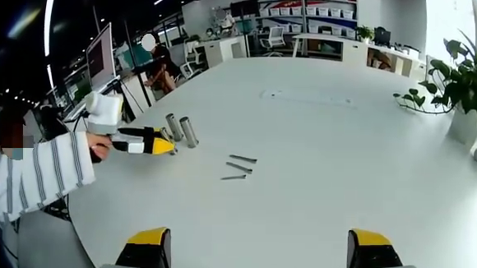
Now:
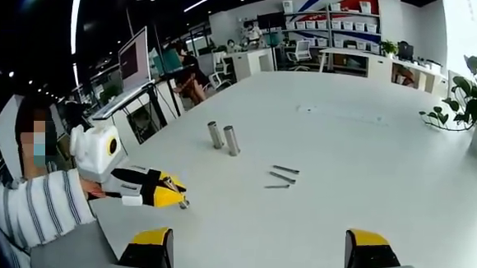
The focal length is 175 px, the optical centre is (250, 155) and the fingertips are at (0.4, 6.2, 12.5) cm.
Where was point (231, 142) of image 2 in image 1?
[188, 134]
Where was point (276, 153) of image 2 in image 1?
[237, 142]
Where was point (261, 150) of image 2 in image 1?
[221, 140]
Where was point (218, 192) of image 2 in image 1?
[174, 187]
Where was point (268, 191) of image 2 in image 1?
[223, 182]
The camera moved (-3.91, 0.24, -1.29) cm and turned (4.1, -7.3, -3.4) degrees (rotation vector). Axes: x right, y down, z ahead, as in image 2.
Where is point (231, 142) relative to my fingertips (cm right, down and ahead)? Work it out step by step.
Match in image 1: (188, 134)
Lens distortion: too large to triangulate
Depth by eye ≈ 36.0 cm
Right of the camera = (x - centre x) × depth / focal length = (231 - 250) × 36.0 / 175 = -3.9 cm
Down from the camera = (y - centre y) × depth / focal length = (142 - 155) × 36.0 / 175 = -2.7 cm
From the fingertips = (right, down, depth) - fingertips = (-3.9, -2.7, 36.0) - (0.4, 6.2, 12.5) = (-4.3, -8.9, 23.5) cm
Between the fingers? no
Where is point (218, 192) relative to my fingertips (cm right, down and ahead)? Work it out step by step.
Match in image 1: (174, 187)
Lens distortion: too large to triangulate
Depth by eye ≈ 29.9 cm
Right of the camera ≈ -5.7 cm
Down from the camera ≈ 6.5 cm
From the fingertips = (right, down, depth) - fingertips = (-5.7, 6.5, 29.9) - (0.4, 6.2, 12.5) = (-6.1, 0.3, 17.4) cm
Between the fingers? no
